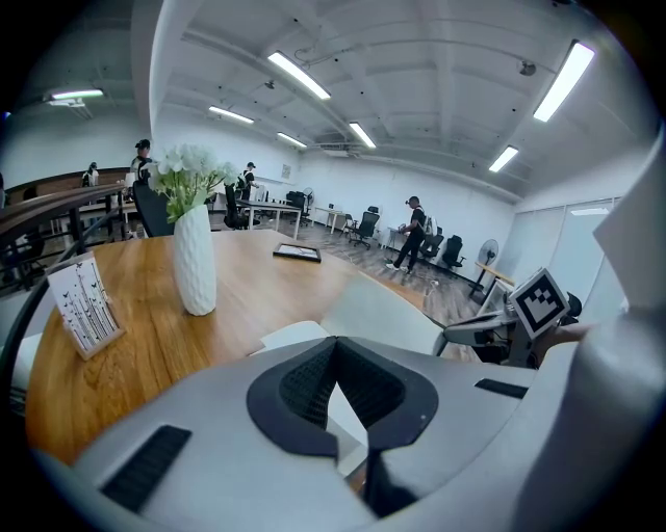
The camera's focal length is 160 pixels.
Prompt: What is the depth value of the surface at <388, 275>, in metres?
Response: Estimated at 3.051 m.

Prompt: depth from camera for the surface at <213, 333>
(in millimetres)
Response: Roughly 226 mm.

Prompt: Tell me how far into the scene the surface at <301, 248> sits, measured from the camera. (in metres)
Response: The camera is 0.756 m from the surface at <301, 248>.

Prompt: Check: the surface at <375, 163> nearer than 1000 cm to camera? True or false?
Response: True

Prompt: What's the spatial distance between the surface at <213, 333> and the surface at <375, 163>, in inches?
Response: About 239.3 in, straight-line.

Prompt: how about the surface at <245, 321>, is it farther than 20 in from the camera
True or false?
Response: False

